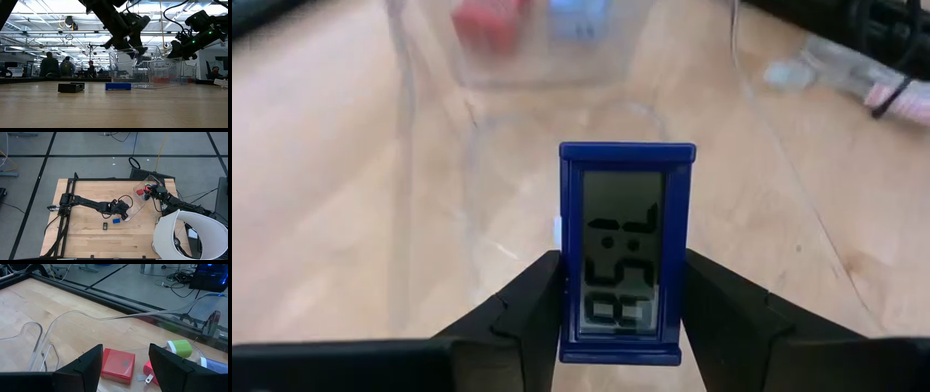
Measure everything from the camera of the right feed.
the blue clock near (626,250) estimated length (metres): 0.059
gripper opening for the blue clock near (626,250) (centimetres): 3.3
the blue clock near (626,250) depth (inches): 3.8
